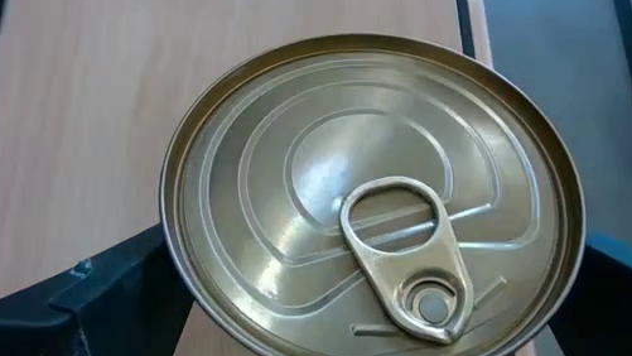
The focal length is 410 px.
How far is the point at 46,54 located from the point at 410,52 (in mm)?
167

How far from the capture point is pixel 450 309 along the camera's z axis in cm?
7.5

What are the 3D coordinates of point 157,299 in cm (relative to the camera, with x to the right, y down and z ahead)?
(-3.1, 2.4, 8.2)

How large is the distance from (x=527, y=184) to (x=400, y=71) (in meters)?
0.04

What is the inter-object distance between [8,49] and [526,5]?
1.44m

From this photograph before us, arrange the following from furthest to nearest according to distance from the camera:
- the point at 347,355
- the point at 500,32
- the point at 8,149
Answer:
the point at 500,32, the point at 8,149, the point at 347,355

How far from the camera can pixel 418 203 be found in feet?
0.28

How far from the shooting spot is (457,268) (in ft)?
0.25

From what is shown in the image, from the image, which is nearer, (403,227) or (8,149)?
(403,227)

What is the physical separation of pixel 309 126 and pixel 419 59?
0.03 metres

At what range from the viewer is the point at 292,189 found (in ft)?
0.28

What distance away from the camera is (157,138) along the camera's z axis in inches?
7.04

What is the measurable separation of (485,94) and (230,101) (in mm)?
58

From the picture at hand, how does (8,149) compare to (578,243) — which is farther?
(8,149)

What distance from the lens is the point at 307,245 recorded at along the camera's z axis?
0.08 meters

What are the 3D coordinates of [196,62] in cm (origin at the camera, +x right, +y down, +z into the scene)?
(-5.5, -5.3, 18.9)

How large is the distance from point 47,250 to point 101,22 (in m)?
0.10

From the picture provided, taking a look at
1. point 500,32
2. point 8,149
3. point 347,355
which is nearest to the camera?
point 347,355

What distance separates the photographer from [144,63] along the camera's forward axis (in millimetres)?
186

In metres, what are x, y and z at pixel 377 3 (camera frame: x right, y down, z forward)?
(0.032, -0.091, 0.209)

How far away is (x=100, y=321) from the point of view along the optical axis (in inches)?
2.57

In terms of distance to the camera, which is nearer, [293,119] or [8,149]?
[293,119]

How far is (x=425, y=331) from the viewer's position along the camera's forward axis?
0.239ft
